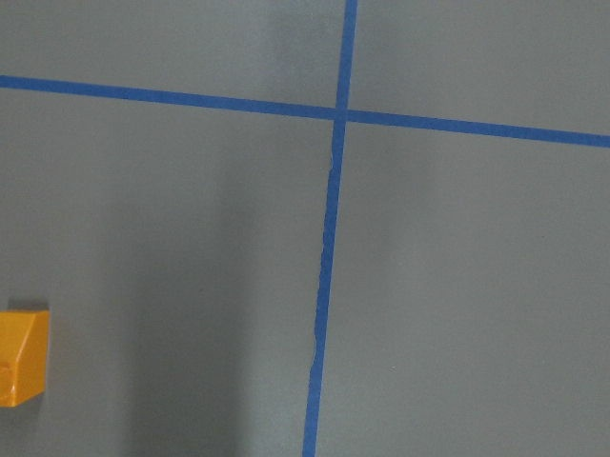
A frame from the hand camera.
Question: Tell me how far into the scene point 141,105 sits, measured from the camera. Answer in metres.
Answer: 0.362 metres

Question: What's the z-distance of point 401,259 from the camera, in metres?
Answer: 0.363 metres

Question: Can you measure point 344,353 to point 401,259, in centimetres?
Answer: 9.0 centimetres

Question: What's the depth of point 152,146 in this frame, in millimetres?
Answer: 360 millimetres

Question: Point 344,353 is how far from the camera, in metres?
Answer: 0.357 metres

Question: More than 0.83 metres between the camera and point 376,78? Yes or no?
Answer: no

